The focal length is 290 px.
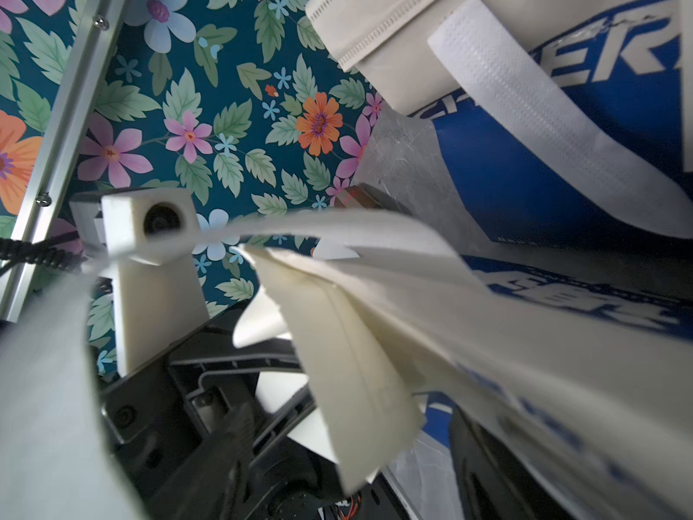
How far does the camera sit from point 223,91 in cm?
45.6

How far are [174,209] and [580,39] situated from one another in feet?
0.670

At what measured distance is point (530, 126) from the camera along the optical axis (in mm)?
139

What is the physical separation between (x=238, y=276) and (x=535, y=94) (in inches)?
21.34

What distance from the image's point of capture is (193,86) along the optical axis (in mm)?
434

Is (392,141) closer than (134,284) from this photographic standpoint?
No

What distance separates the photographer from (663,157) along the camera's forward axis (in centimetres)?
13.4

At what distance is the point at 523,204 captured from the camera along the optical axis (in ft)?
0.697

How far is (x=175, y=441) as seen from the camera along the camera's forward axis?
0.129 metres

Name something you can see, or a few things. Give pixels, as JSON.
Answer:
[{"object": "receipt", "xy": [345, 359]}]

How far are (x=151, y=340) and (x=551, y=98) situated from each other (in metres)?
0.213

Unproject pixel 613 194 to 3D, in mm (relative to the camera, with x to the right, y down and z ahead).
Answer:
(135, -31, 148)

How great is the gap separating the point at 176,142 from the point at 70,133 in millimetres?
124

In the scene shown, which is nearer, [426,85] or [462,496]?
[462,496]

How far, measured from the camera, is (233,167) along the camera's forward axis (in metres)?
0.502

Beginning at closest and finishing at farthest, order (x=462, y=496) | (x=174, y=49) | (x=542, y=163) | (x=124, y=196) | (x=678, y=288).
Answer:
(x=462, y=496), (x=124, y=196), (x=542, y=163), (x=678, y=288), (x=174, y=49)

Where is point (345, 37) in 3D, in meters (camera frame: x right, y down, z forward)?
(-0.001, -0.099, 0.137)

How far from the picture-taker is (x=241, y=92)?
1.540 feet
